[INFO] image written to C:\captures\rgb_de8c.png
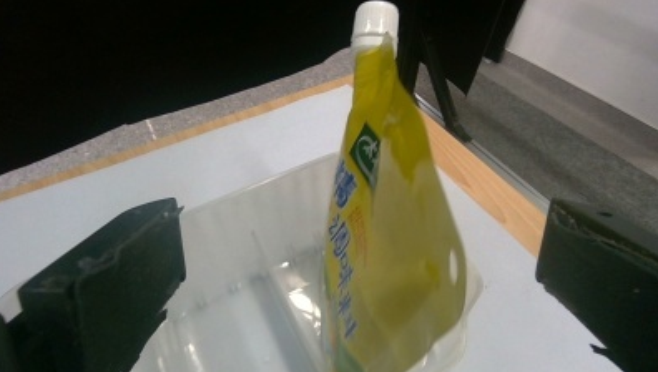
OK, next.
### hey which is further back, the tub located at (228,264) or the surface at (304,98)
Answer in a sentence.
Of the tub located at (228,264) and the surface at (304,98), the more remote from the camera is the surface at (304,98).

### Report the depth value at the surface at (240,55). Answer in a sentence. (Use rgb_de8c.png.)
The distance from the camera to the surface at (240,55) is 120.8cm.

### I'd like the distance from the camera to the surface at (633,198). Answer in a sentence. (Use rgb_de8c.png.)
Looking through the camera, the surface at (633,198) is about 115.3cm away.

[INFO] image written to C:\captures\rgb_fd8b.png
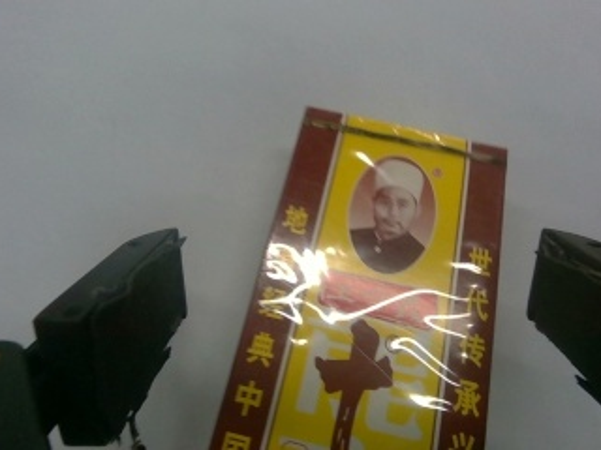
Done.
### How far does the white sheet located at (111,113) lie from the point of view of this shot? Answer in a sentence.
The depth of the white sheet located at (111,113) is 14.7cm.

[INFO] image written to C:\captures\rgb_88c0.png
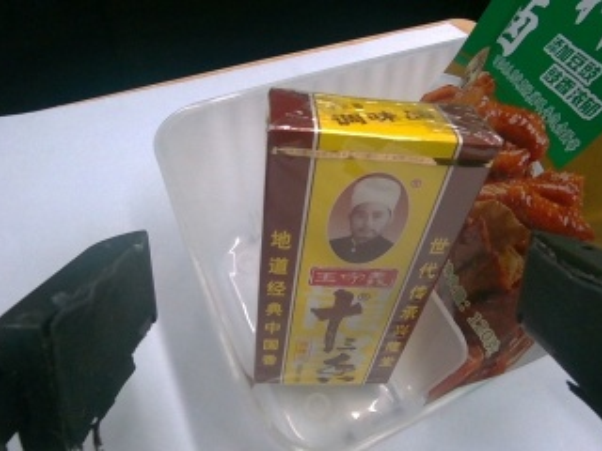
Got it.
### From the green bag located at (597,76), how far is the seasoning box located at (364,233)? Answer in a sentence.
The distance from the green bag located at (597,76) to the seasoning box located at (364,233) is 9.2cm.

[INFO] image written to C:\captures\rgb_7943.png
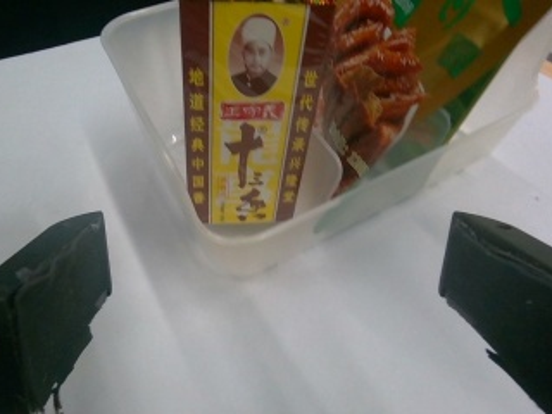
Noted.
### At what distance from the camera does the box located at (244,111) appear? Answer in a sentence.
In camera coordinates, the box located at (244,111) has a depth of 16.3cm.

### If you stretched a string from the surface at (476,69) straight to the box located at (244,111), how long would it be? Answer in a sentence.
Taking depth into account, the surface at (476,69) and the box located at (244,111) are 9.2cm apart.

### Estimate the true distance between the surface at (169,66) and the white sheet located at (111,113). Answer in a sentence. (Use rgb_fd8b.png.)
The direct distance between the surface at (169,66) and the white sheet located at (111,113) works out to 2.7cm.

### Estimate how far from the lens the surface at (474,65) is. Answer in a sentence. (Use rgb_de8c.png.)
The camera is separated from the surface at (474,65) by 119.9cm.

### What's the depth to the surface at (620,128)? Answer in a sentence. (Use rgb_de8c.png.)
Measured from the camera, the surface at (620,128) is 133.7cm away.

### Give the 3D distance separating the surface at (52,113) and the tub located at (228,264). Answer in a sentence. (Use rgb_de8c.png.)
The vector from the surface at (52,113) to the tub located at (228,264) has a length of 107.9cm.

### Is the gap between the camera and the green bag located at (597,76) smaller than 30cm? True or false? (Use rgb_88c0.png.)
true

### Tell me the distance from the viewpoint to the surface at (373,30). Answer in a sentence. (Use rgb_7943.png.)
The range from the camera to the surface at (373,30) is 19.0cm.

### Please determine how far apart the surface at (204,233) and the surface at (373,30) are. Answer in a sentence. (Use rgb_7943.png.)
The direct distance between the surface at (204,233) and the surface at (373,30) works out to 13.1cm.

